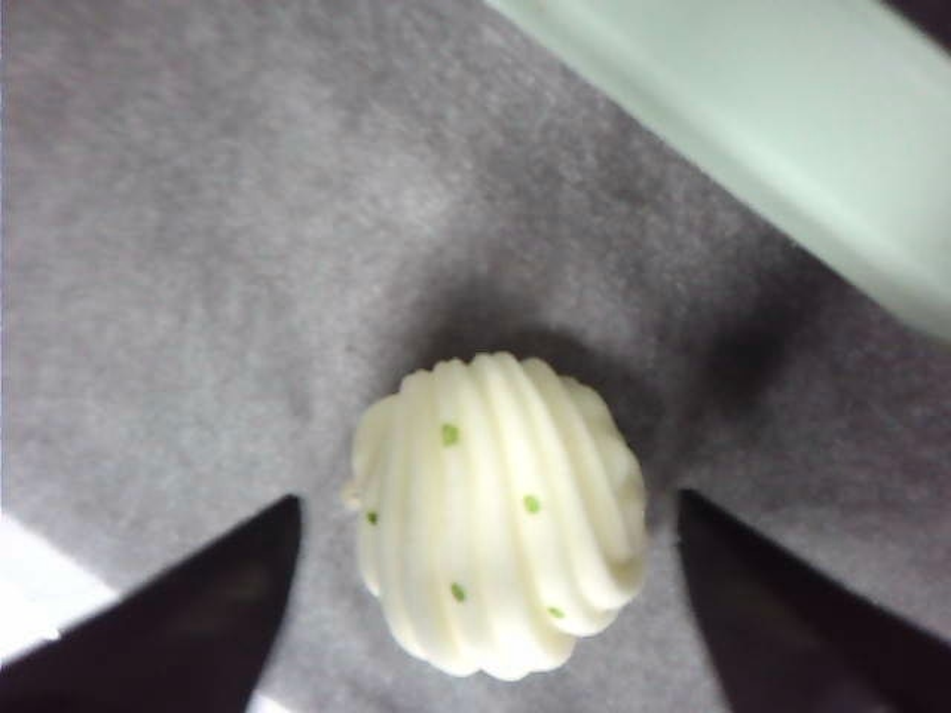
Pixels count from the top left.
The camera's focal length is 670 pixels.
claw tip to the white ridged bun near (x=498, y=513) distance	2 cm
